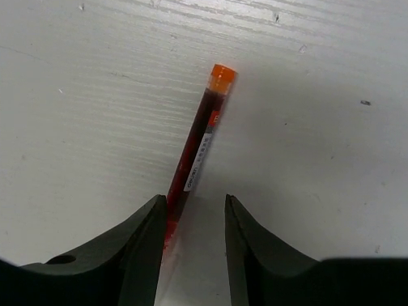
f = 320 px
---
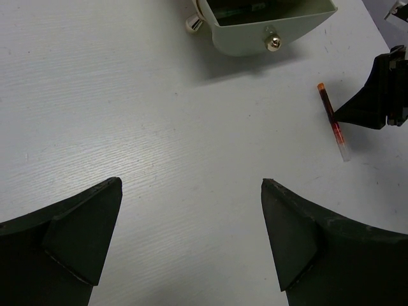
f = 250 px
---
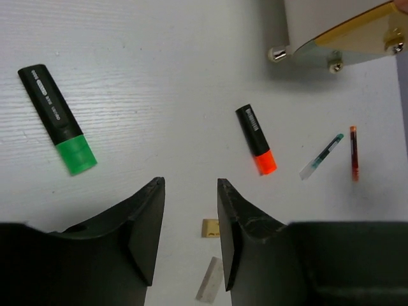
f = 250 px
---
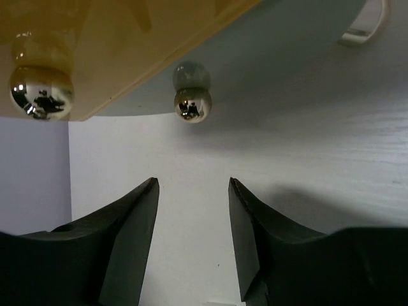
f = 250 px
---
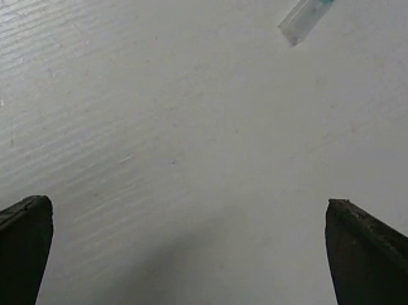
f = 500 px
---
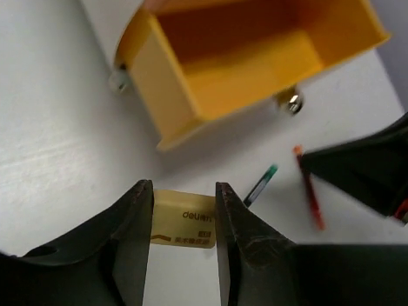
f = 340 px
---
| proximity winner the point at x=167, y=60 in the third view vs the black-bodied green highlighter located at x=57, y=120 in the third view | The black-bodied green highlighter located at x=57, y=120 in the third view. |
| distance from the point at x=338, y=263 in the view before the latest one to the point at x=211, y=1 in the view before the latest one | 15.9 cm. |
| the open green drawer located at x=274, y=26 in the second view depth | 32.9 cm. |
